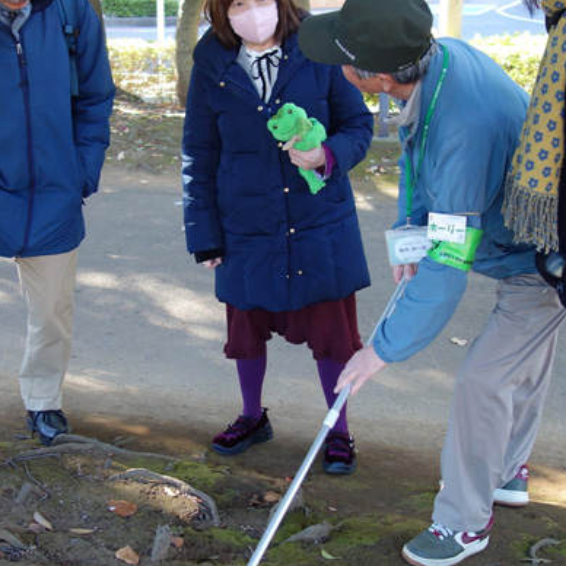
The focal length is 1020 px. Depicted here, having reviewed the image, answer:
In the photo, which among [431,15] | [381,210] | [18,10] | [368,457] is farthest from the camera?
[381,210]

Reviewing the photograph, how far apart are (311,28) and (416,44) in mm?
349

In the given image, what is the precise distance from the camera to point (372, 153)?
9.15 meters

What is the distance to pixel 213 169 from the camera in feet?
12.8

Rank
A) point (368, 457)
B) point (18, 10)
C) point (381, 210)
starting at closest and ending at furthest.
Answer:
point (18, 10) → point (368, 457) → point (381, 210)

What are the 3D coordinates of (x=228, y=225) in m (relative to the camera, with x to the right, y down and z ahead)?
(-0.21, -0.22, 3.86)

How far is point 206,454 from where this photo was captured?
4.24m

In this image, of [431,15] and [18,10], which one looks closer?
[431,15]

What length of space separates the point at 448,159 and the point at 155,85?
13.4m

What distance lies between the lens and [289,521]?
11.6 ft

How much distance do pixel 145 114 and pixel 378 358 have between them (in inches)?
332

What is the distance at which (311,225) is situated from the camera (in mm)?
3783

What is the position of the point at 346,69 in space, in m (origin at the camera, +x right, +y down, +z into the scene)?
(0.18, -0.61, 2.90)

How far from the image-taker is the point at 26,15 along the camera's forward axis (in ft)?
11.9

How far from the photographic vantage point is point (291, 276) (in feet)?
12.5

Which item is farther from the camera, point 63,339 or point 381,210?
point 381,210

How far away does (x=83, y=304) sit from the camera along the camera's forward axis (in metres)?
5.98

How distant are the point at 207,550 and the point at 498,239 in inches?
52.8

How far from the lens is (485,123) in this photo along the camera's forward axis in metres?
2.78

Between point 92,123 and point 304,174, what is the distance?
88 centimetres

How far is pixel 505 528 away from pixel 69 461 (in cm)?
160

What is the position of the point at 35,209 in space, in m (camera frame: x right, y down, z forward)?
(-0.92, -0.27, 3.76)

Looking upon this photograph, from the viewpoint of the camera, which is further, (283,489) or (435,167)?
(283,489)
